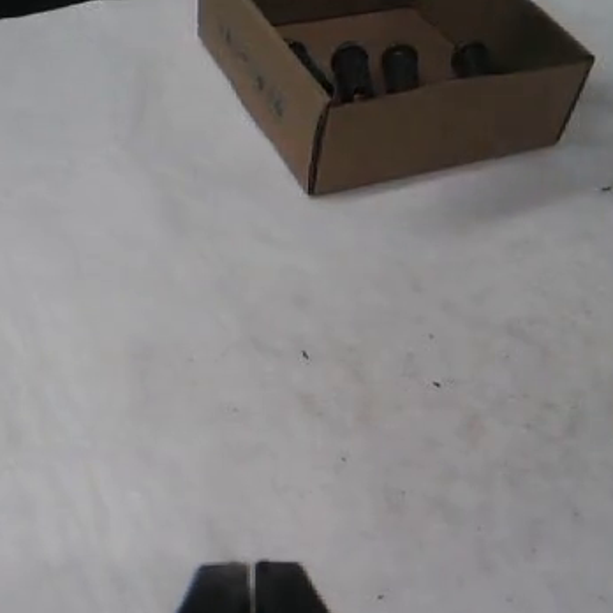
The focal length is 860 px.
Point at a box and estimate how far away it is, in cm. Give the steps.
Location: (435, 131)
Endpoints: (238, 96), (578, 96)
Size in the image = 578 - 238 = 340 px
Real size ≈ 17.5 cm
Distance = focal length * real size / size in the image = 860 * 17.5 / 340 = 44.3 cm
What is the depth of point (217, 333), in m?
0.366
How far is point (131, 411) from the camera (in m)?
0.337
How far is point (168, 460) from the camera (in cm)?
32.4
